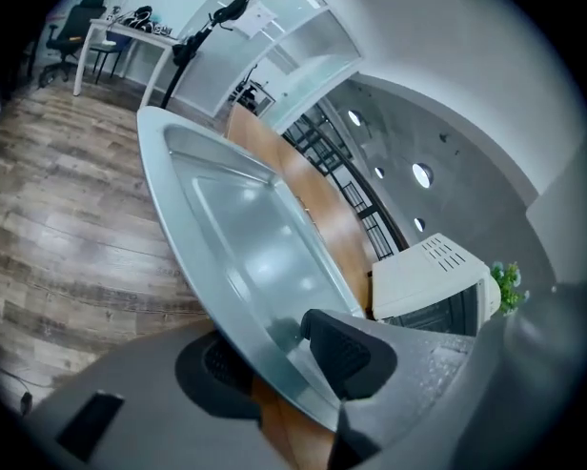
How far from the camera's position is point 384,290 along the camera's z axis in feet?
1.004

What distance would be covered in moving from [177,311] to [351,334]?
2.918ft

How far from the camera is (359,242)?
59.9 centimetres

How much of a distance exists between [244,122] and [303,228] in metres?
0.332

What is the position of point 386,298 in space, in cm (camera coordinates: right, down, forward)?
(20.9, 14.3, 27.7)

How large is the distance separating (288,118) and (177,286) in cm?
276.7

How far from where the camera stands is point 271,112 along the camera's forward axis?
7.592ft

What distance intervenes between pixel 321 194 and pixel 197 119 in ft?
7.343

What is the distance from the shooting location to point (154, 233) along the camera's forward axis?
2.113 feet

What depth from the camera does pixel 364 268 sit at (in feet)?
1.528

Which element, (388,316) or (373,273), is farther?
(373,273)

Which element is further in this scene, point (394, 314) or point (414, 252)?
point (414, 252)

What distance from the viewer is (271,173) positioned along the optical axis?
19.2 centimetres

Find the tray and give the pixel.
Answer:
(243, 230)

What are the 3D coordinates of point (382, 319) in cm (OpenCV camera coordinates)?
(19.3, 18.2, 25.7)

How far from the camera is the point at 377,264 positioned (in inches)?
17.37

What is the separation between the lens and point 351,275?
1.086ft

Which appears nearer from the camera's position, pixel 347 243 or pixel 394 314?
pixel 394 314
